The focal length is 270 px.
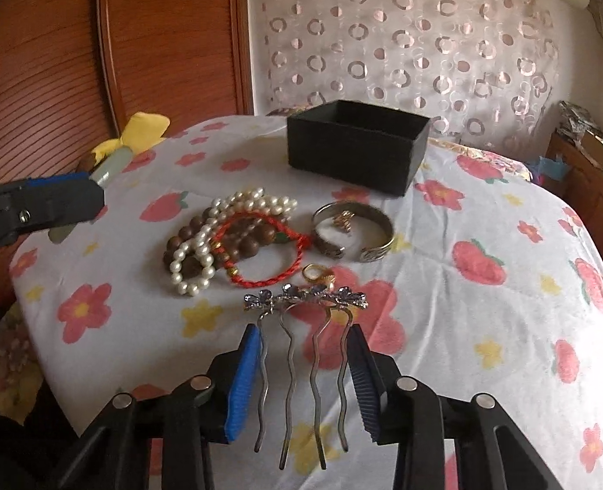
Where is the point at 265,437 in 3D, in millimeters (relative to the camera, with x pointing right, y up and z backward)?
(-16, -83, -95)

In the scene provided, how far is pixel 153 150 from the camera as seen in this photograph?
1.226 feet

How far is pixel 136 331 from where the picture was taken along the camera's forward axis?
0.13 m

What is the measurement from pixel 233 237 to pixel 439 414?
159mm

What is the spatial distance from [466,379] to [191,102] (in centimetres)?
120.9

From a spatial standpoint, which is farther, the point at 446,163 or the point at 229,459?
the point at 446,163

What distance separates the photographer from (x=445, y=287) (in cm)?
15.7

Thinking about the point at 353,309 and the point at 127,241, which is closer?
the point at 353,309

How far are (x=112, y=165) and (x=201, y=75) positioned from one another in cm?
113.4

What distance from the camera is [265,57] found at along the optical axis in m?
1.86

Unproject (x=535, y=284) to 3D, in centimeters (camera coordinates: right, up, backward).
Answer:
(18.7, -2.7, -15.3)

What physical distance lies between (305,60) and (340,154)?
207.4 cm

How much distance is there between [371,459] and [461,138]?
220.4 centimetres

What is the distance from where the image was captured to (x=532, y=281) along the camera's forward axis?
0.16m

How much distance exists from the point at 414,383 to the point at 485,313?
0.349 ft

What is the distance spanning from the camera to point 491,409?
55 millimetres

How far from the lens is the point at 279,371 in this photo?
12.0 centimetres

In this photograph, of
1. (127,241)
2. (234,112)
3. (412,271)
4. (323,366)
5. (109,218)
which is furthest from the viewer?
(234,112)

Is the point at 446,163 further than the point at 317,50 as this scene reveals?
No

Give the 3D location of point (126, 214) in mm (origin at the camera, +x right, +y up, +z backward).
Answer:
(-178, 34, -232)

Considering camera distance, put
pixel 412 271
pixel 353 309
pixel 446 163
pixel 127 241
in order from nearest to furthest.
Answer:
1. pixel 353 309
2. pixel 412 271
3. pixel 127 241
4. pixel 446 163

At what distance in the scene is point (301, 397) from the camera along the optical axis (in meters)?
0.11

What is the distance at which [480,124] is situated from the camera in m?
1.54
